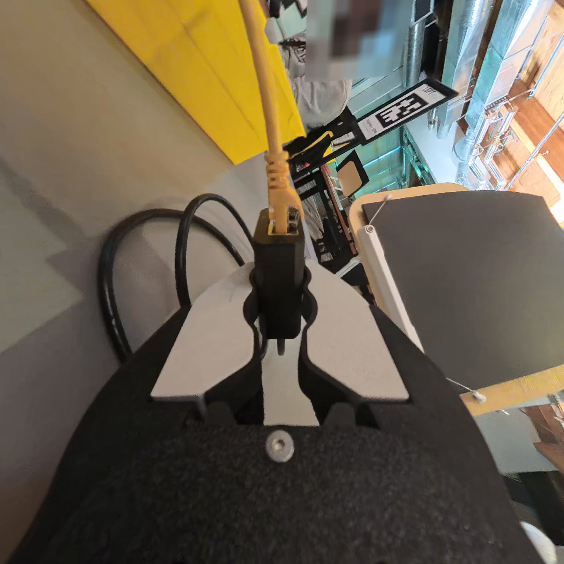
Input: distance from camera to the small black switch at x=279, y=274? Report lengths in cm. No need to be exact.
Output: Estimated at 10 cm.
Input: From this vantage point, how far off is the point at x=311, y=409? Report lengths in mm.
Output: Depth: 279 mm.
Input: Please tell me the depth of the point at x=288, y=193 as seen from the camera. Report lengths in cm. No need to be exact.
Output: The point at x=288, y=193 sits about 9 cm away.
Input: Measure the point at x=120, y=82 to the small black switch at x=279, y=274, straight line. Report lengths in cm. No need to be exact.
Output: Close to 21 cm.
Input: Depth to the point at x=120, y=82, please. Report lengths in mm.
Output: It's 183 mm away.
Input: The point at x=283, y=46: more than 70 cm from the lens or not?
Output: Yes.
